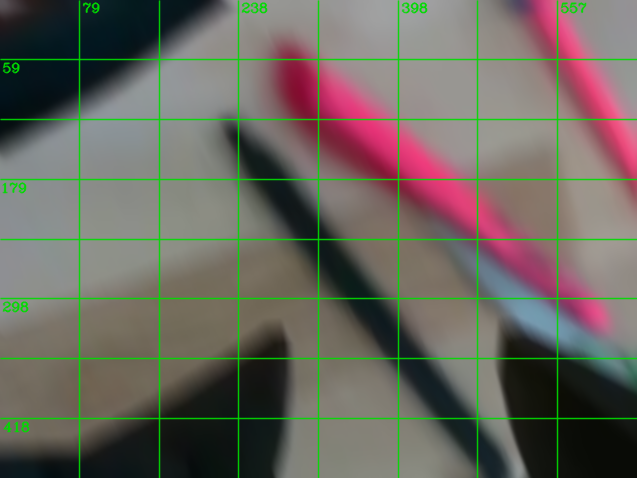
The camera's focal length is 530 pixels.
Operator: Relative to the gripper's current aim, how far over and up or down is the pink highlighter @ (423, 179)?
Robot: right by 9 mm, up by 27 mm
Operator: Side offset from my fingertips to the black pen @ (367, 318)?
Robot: left by 6 mm
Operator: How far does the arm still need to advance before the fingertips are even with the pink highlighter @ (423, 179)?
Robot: 51 mm
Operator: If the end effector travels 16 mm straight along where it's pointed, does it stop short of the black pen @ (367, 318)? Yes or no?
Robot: yes
